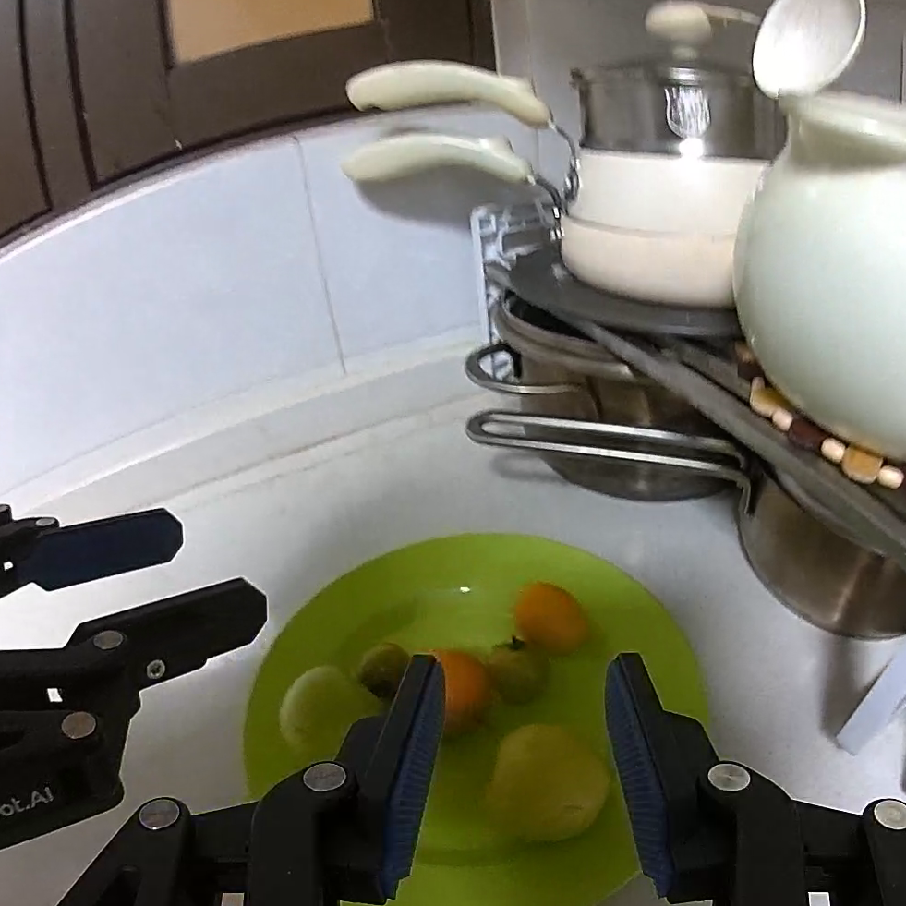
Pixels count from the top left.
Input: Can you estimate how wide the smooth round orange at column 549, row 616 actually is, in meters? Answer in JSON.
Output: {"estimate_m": 0.039}
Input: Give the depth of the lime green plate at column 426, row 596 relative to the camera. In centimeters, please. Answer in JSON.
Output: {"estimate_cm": 31.3}
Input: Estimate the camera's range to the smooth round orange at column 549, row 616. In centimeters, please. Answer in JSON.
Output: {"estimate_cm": 27.2}
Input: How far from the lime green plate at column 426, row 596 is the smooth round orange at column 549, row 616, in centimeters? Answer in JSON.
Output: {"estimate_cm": 7.9}
